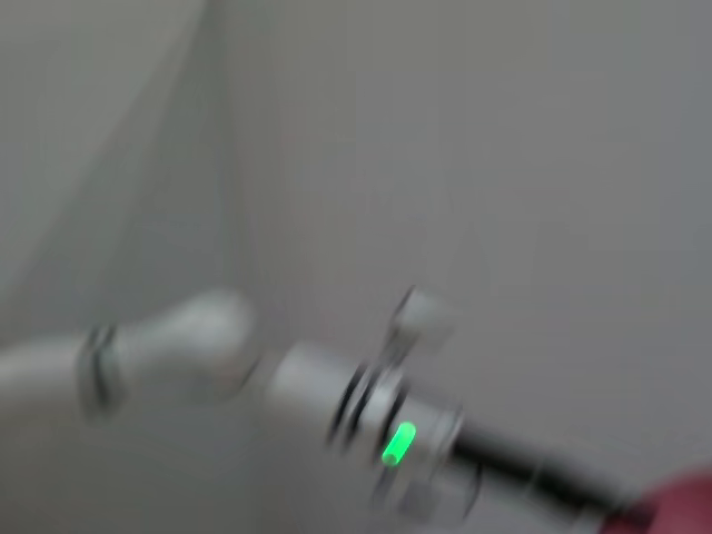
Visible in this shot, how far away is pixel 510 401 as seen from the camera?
786 mm

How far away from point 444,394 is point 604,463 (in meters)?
0.223

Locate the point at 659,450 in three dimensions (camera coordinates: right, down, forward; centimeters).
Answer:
(27.8, 17.1, 64.0)

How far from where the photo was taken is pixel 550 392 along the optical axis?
29.12 inches

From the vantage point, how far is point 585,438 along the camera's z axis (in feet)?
2.319

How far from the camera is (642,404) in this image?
651 millimetres

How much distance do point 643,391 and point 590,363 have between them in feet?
0.203

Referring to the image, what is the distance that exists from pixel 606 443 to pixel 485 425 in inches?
6.44

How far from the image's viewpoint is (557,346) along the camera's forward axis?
727mm

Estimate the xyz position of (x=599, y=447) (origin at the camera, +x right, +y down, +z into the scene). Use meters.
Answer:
(0.241, 0.183, 0.695)

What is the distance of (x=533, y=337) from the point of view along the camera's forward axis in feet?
2.465

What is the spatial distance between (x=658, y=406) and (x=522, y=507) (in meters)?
0.245

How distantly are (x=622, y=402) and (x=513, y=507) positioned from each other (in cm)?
22.8

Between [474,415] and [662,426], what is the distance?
241 mm

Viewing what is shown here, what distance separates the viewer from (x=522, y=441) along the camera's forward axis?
0.777m

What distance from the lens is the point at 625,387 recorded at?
0.665 m

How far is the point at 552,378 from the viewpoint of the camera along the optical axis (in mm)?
736

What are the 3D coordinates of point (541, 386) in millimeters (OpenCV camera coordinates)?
(197, 131, 749)
